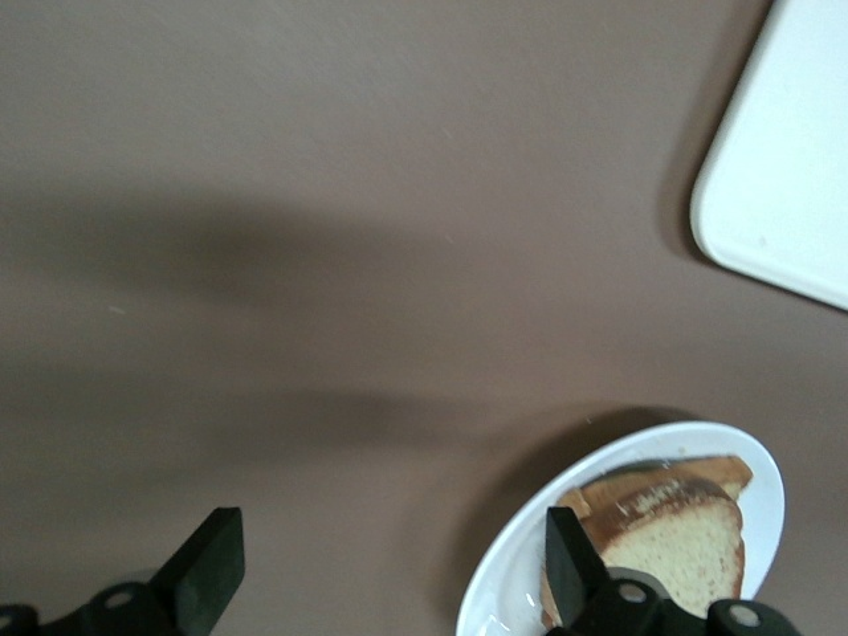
Input: Sweeping left in the camera image, does the gripper travel away from or toward the bread at (667,524)? Answer in JSON.
Output: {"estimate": "away from"}
Input: Taking max over x of the image's centre point and the bread at (667,524), which would be picked, the object or the centre? Answer in JSON.
Output: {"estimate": "the object"}
